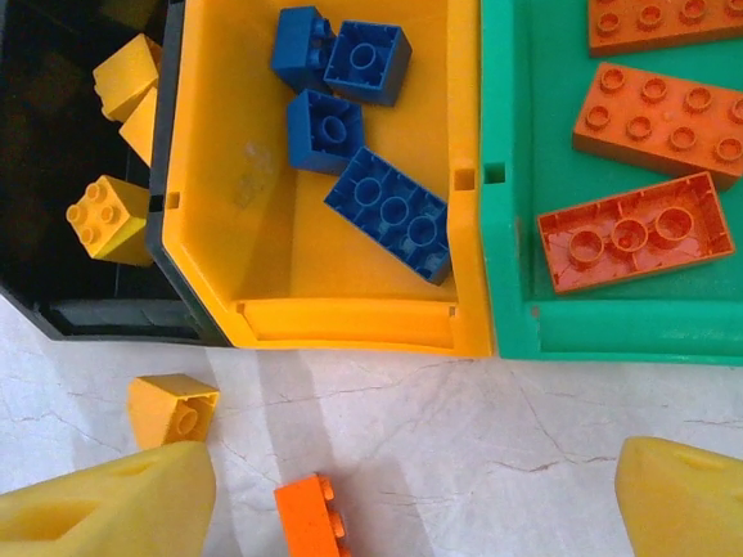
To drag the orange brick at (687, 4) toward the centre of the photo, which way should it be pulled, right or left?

left

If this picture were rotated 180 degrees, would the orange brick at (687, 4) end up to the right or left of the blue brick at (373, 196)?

left

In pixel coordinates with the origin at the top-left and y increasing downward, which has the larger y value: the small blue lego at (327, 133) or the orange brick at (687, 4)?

the small blue lego

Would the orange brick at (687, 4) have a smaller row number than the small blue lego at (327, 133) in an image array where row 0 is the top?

yes

